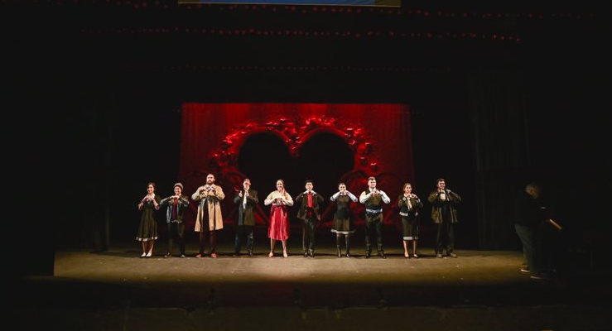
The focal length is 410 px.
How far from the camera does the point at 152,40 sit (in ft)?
22.8

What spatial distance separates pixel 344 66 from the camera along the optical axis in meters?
7.57

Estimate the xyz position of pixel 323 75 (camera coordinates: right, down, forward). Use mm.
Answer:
(363, -1878, 8477)

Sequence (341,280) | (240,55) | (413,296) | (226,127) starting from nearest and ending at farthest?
(413,296) < (341,280) < (240,55) < (226,127)

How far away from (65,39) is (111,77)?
4.90ft

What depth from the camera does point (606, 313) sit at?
357 cm

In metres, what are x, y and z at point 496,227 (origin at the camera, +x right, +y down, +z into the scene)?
(3.59, 1.16, 7.66)

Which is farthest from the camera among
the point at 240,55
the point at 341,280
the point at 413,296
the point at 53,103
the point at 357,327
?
the point at 240,55

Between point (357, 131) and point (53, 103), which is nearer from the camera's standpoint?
point (53, 103)

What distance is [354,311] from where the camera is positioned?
136 inches

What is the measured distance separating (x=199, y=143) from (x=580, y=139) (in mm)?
7525

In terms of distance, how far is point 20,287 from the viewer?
14.6ft

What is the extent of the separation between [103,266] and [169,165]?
3.77m

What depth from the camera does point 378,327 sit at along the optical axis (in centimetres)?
331

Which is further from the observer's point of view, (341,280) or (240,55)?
(240,55)

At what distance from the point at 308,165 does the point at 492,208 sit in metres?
4.06

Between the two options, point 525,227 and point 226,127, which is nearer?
point 525,227

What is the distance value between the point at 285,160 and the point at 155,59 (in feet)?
12.0

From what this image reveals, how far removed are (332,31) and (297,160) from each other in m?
3.70

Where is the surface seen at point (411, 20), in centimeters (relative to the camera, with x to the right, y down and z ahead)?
(164, -226, 632)

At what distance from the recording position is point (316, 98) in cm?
880

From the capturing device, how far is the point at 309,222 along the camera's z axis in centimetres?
711

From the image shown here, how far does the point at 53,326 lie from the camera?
333cm
